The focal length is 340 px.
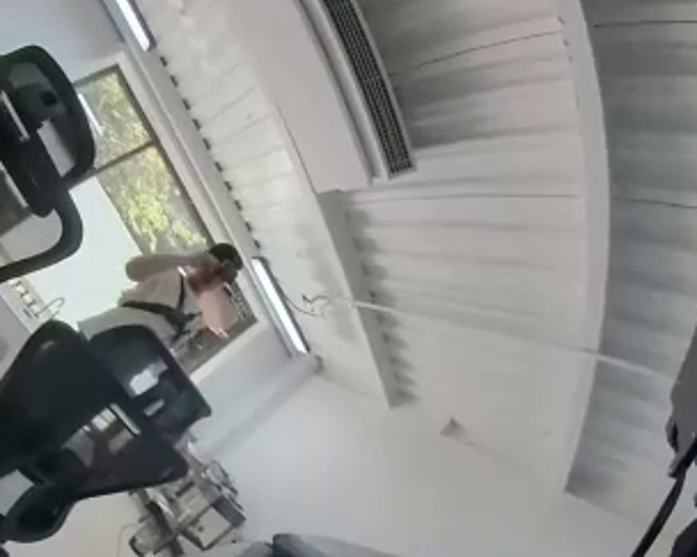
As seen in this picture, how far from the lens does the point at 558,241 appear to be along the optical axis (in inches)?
98.71

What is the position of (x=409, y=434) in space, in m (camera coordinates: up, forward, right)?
(-2.165, 4.628, 0.923)

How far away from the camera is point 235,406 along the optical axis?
5.72 metres

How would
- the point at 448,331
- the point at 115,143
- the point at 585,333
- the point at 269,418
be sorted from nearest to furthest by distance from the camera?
the point at 585,333 → the point at 448,331 → the point at 115,143 → the point at 269,418

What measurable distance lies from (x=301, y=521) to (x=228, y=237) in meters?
4.38

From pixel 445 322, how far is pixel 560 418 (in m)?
1.56

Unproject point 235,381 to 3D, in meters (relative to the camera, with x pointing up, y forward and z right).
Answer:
(-1.810, 5.766, -2.010)

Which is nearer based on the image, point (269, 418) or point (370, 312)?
point (370, 312)

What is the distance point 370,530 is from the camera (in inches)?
136.21

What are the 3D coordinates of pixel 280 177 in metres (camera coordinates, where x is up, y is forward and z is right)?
(1.265, 4.308, -0.802)

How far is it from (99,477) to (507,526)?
4.08m

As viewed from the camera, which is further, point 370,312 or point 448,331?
point 370,312

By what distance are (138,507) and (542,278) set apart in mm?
5824

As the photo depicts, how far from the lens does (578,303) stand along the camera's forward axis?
2611 millimetres

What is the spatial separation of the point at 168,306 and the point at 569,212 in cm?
267.8

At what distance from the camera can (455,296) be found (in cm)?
348.8

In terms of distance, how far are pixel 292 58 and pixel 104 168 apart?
356.4 centimetres

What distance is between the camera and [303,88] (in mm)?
2730

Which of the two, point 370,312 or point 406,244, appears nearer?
point 406,244

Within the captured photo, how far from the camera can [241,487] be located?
14.311 ft

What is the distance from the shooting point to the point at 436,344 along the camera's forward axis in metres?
4.03

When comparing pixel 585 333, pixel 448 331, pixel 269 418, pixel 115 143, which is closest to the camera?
pixel 585 333

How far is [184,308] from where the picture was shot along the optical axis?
1940 millimetres
